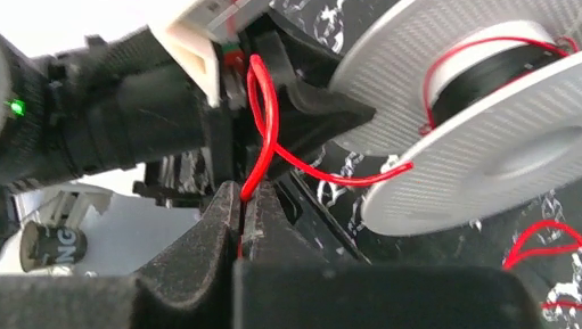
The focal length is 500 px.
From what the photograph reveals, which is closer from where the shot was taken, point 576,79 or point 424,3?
point 576,79

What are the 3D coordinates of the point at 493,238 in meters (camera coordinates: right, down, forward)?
(0.154, 0.056, 0.385)

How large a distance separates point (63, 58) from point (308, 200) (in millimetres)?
353

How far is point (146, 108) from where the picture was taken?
8.00 inches

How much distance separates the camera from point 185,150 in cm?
22.3

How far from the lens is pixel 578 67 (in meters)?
0.189

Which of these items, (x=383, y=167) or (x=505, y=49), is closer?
(x=505, y=49)

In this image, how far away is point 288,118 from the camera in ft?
0.761

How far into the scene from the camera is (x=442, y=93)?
0.865ft

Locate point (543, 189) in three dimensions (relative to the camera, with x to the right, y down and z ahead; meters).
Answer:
(0.165, 0.016, 0.328)

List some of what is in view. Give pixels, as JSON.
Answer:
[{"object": "red cables", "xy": [259, 101]}, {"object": "white spool", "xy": [540, 140]}]

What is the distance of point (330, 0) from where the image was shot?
0.528 m

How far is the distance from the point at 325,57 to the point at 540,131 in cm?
11.1

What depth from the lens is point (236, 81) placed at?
0.191 metres

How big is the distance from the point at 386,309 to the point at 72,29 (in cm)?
76.1

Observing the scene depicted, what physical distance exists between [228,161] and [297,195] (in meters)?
0.320

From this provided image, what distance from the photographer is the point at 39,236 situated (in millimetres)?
825

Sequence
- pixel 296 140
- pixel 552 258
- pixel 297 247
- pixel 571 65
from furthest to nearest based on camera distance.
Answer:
pixel 552 258 > pixel 296 140 > pixel 571 65 > pixel 297 247
